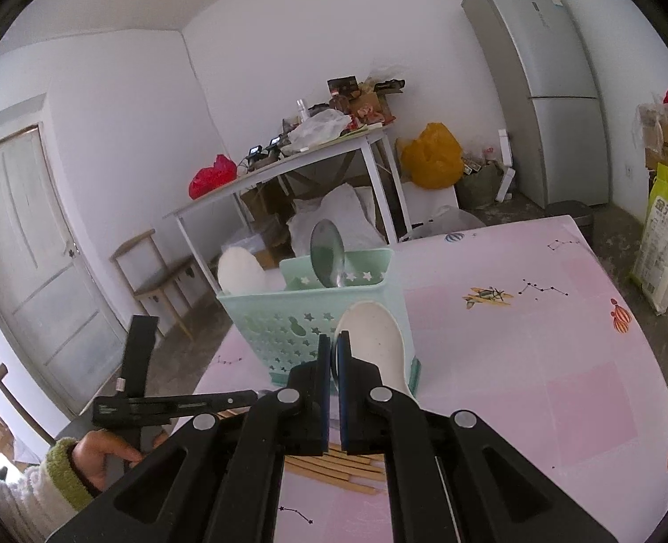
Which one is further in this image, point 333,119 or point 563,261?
point 333,119

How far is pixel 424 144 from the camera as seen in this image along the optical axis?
1.496m

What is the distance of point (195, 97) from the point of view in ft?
6.647

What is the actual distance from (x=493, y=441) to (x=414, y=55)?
7.396ft

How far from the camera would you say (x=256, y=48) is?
174.2 cm

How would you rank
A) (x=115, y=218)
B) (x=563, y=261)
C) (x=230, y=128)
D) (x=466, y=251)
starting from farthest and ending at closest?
(x=230, y=128) > (x=115, y=218) > (x=466, y=251) > (x=563, y=261)

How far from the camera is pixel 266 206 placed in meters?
1.948

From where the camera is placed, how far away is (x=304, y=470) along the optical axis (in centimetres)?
20.5

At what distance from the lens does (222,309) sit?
1.681m

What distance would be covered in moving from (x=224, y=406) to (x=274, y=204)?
196.4 centimetres

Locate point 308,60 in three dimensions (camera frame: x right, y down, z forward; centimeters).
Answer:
(-20.1, -171.6, 171.7)

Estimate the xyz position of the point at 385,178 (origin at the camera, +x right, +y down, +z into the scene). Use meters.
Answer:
(0.337, -0.602, 1.672)

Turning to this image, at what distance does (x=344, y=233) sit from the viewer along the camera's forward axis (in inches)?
62.43

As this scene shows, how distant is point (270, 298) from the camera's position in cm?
23.2

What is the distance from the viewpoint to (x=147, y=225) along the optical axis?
1.595 meters

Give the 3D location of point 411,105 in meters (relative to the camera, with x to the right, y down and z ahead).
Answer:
(0.579, -1.242, 1.707)

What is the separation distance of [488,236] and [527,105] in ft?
4.627

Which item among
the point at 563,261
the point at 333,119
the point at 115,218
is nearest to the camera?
the point at 563,261

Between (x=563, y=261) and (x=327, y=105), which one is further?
(x=327, y=105)

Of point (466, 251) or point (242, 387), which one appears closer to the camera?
point (242, 387)

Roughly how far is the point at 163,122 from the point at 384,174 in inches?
73.31

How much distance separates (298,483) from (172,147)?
7.954 ft

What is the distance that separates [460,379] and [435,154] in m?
1.564
